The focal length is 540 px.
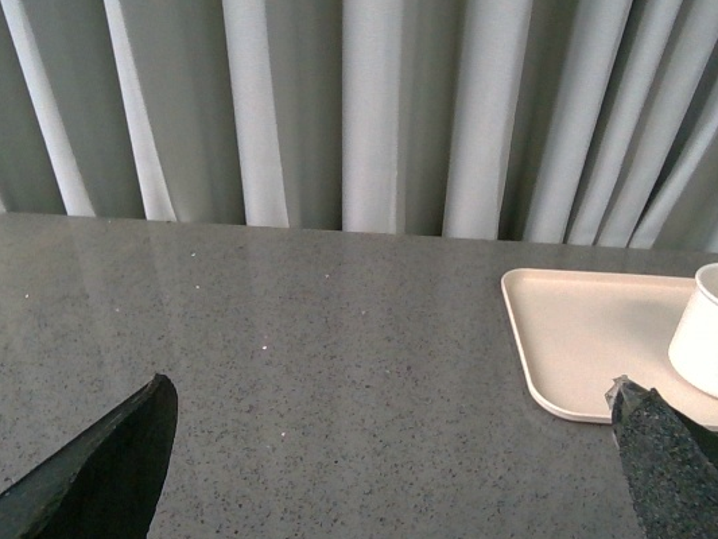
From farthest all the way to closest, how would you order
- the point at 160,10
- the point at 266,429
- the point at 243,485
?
the point at 160,10, the point at 266,429, the point at 243,485

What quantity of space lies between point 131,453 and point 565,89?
24.54 inches

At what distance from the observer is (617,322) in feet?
1.779

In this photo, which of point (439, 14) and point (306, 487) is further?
point (439, 14)

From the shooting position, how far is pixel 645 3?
1.754 feet

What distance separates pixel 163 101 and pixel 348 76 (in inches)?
8.53

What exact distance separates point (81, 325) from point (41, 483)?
19.86 inches

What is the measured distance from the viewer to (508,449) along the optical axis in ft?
1.300

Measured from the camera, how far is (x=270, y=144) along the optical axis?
2.103 ft

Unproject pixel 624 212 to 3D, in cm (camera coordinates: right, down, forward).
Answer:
(32.3, -7.0, 66.5)

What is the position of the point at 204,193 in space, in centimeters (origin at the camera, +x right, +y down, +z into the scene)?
(-20.9, -10.2, 71.8)

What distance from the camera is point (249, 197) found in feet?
2.298

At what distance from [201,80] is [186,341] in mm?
329

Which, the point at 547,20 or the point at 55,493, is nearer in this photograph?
the point at 55,493

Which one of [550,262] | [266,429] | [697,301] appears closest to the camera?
[266,429]

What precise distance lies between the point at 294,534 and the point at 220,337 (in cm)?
21.8

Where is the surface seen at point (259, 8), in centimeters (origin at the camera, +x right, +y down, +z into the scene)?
(-10.2, -26.6, 54.9)

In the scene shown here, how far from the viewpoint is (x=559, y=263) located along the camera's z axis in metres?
0.648

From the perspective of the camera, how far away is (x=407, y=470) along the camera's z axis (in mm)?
377

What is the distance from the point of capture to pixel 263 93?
60.4 cm

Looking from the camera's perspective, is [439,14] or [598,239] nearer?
[439,14]

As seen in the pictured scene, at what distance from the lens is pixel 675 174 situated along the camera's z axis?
637 millimetres

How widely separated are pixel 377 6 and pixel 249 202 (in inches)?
11.33
